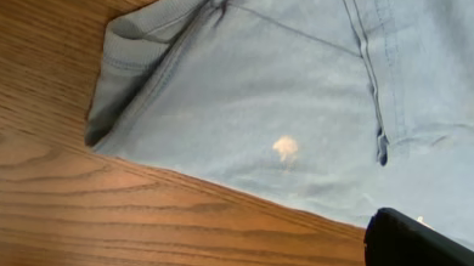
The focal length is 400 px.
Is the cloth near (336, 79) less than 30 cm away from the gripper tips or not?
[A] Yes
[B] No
[A] Yes
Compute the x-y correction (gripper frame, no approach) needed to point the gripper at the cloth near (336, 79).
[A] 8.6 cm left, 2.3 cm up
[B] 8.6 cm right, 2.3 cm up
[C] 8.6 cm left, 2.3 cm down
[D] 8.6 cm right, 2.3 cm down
[D] 8.6 cm right, 2.3 cm down
